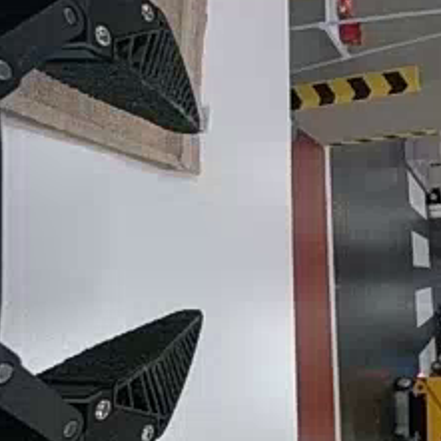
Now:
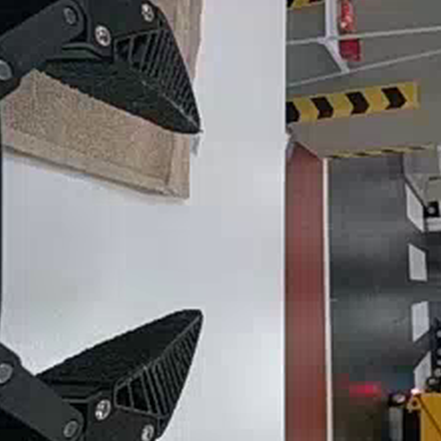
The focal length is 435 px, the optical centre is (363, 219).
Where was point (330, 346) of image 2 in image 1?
[335, 331]
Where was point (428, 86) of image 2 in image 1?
[429, 70]
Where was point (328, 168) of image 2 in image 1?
[330, 156]
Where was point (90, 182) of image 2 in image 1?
[109, 157]
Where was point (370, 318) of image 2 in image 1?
[374, 304]
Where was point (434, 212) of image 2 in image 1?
[436, 198]
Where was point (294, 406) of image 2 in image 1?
[301, 390]
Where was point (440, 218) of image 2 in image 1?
out of view
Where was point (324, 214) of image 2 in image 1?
[327, 201]
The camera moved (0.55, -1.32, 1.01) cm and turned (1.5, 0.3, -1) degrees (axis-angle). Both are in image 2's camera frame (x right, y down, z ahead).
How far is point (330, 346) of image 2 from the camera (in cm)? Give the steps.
Same point in image 1: (335, 331)
Lens distortion: small
Corrected for the turn = (335, 331) rotated by (-1.5, -0.3, 1) degrees = (330, 343)
Disparity in y = 343 - 346 = -3 px, too small to triangulate
Depth ≈ 303.7 cm
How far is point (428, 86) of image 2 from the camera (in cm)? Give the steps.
Same point in image 1: (429, 70)
Lens distortion: small
Corrected for the turn = (429, 70) rotated by (-1.5, -0.3, 1) degrees = (429, 84)
Disparity in y = 84 - 86 = -2 px, too small to triangulate
Depth ≈ 210.4 cm
